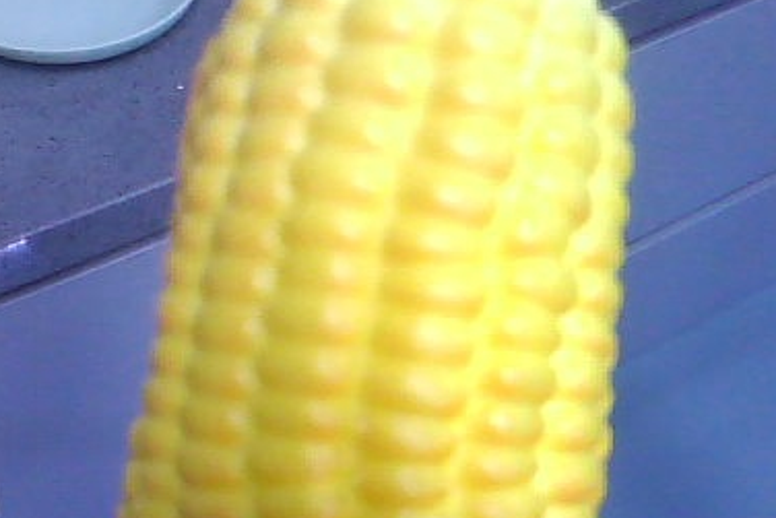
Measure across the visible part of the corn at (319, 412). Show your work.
Real size ≈ 4.4 cm
Endpoints: (146, 398), (607, 437)
Apparent size = sqrt((607 - 146)^2 + (437 - 398)^2) = 463 px
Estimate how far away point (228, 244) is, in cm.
9.0
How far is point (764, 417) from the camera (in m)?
1.594
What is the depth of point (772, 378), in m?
1.634
